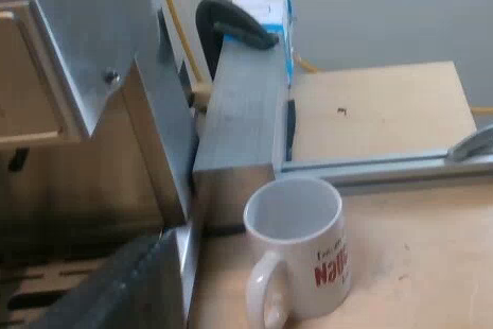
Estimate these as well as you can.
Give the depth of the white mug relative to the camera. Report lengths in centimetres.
about 57.9 centimeters

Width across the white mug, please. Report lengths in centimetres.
about 7.8 centimeters

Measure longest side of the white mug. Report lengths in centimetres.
about 11.8 centimeters

